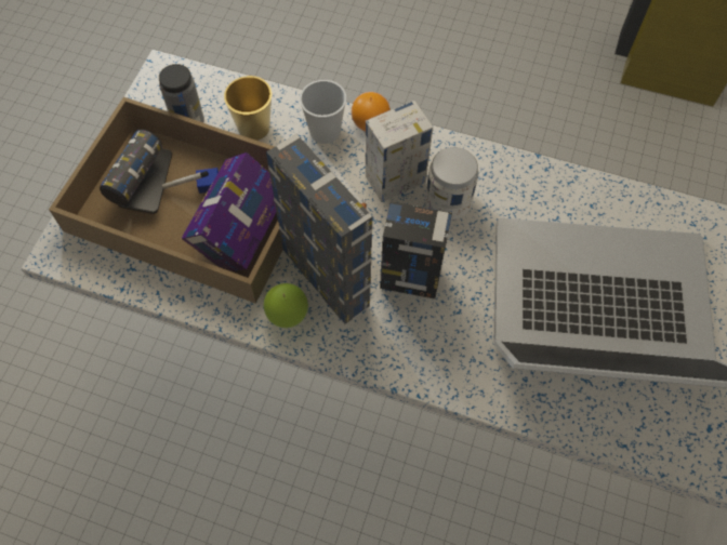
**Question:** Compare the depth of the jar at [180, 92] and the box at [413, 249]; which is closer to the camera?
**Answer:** box

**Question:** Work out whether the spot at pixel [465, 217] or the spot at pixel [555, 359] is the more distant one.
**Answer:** spot at pixel [465, 217]

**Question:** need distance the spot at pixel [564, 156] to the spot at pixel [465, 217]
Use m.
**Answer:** 1.29

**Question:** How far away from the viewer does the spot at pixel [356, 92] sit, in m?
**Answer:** 2.72

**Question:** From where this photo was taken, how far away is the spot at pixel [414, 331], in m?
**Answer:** 1.34

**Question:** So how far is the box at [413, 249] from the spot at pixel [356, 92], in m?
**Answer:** 1.61

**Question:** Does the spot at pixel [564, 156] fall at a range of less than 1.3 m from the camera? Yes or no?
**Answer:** No.

